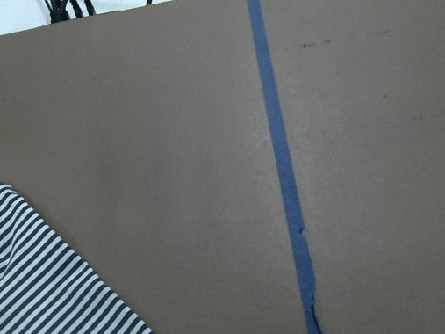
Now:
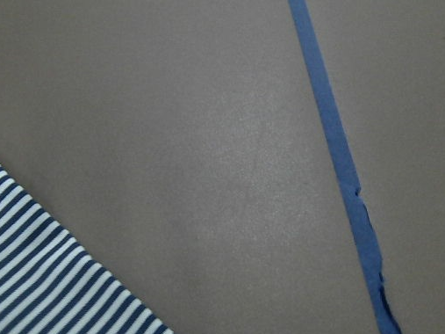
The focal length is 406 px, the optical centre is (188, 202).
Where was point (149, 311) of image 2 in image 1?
[143, 322]
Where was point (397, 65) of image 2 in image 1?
[343, 121]
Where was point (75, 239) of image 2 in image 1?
[92, 269]
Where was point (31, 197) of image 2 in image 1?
[60, 238]
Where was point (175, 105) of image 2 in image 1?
[166, 161]
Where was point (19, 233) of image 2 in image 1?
[53, 264]
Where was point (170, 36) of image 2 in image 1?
[164, 103]
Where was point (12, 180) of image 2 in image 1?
[47, 226]
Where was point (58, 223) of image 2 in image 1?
[80, 257]
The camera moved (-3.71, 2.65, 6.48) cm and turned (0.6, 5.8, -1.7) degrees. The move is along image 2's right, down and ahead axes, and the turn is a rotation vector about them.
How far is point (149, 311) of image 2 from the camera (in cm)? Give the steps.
Match in image 1: (143, 322)
Lens distortion: small
Corrected for the turn = (143, 322) rotated by (-0.6, -5.8, 1.7) degrees = (97, 327)
Parallax in x = 97 - 149 = -52 px
Pixels from centre = 97 - 188 = -91 px
Depth = (focal length × move right - pixels from centre × move ahead) / parallax = (406 × (-3.71) - (-91) × 6.48) / (-52) = (-1506.26 - (-589.68)) / (-52) = -916.58 / (-52) = 17.6 cm
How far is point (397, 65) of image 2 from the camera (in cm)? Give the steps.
Match in image 1: (343, 121)
Lens distortion: small
Corrected for the turn = (343, 121) rotated by (-0.6, -5.8, 1.7) degrees = (299, 132)
Parallax in x = 299 - 397 = -98 px
Pixels from centre = 299 - 188 = 111 px
Depth = (focal length × move right - pixels from centre × move ahead) / parallax = (406 × (-3.71) - 111 × 6.48) / (-98) = (-1506.26 - 719.28) / (-98) = -2225.54 / (-98) = 22.7 cm
